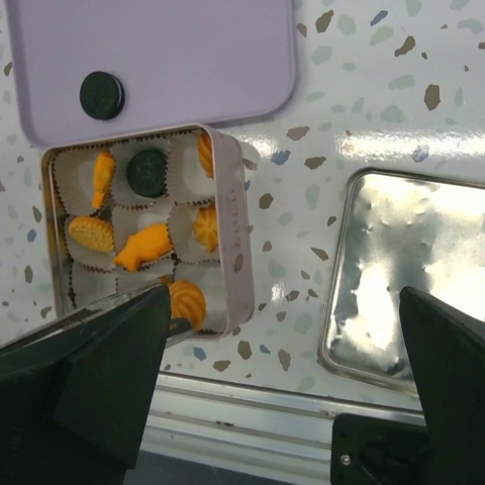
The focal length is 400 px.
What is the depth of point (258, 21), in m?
0.354
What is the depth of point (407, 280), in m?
0.340
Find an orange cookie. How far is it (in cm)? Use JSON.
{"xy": [186, 297], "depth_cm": 33.0}
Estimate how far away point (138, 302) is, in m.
0.122
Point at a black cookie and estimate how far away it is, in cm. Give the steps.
Position in the image: (146, 169)
Edges: (144, 196), (147, 149)
Apparent span = sqrt((147 - 144)^2 + (196 - 149)^2) = 47 px
Actual span: about 4.4 cm
Depth = focal length * actual span / apparent span = 400 * 4.4 / 47 = 37.4 cm
